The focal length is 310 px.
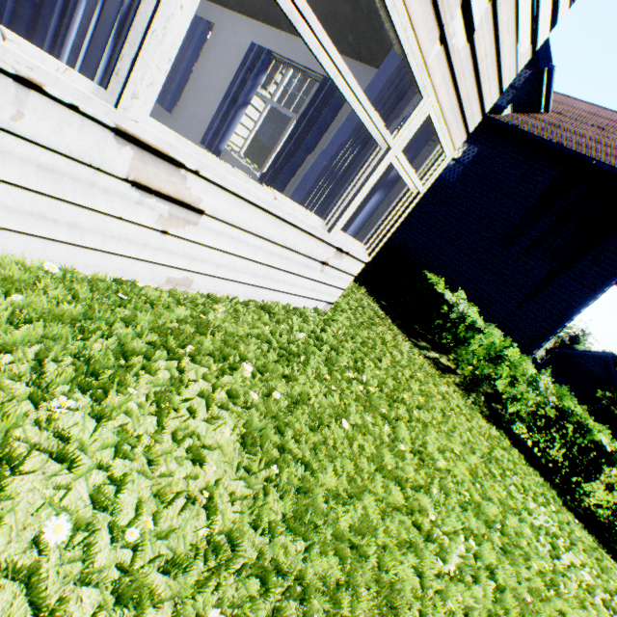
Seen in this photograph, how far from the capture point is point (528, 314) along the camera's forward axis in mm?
10297

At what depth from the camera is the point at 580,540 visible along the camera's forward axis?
480 centimetres

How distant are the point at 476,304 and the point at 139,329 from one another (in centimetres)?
1174

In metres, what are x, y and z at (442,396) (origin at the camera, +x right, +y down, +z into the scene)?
(2.43, 1.61, 5.62)

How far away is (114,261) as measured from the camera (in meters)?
2.05

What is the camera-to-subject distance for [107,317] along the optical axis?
1.83 m

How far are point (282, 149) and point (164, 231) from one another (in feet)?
13.2

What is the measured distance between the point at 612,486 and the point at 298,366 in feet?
24.3

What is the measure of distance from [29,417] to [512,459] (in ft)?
22.4

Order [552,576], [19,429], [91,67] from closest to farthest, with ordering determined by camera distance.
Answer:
[19,429] < [91,67] < [552,576]

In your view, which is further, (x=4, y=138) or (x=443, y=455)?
(x=443, y=455)

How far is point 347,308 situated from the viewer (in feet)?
17.4

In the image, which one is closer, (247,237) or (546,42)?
(247,237)

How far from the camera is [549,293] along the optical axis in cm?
1004

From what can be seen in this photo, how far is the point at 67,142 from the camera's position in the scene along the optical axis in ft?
4.95

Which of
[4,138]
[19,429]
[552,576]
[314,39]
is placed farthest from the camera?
[552,576]

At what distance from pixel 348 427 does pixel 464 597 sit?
1374mm

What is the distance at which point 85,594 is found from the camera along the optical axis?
1025mm

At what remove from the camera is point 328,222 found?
126 inches

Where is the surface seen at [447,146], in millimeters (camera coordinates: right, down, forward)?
(1558, -1816, 3449)

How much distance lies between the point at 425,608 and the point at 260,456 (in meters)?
1.42

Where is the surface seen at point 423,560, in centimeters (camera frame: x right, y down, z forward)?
(84, 184, 225)

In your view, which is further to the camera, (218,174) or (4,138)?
(218,174)
